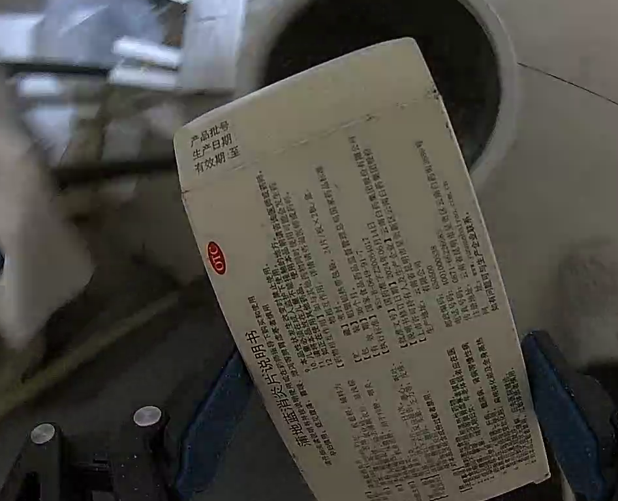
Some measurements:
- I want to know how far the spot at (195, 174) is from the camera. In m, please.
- 0.100m.
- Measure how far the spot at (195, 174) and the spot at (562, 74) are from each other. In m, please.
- 0.522m.
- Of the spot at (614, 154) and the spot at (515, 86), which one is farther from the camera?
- The spot at (614, 154).
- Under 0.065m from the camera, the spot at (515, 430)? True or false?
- False.
